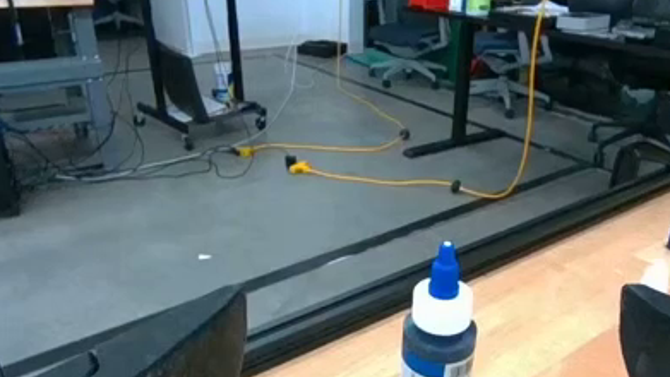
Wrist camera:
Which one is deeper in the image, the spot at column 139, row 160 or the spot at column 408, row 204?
the spot at column 139, row 160
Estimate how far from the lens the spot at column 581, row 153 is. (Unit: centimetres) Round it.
295 centimetres
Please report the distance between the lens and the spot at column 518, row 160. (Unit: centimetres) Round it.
289 centimetres
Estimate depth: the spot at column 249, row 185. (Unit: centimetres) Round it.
259 centimetres
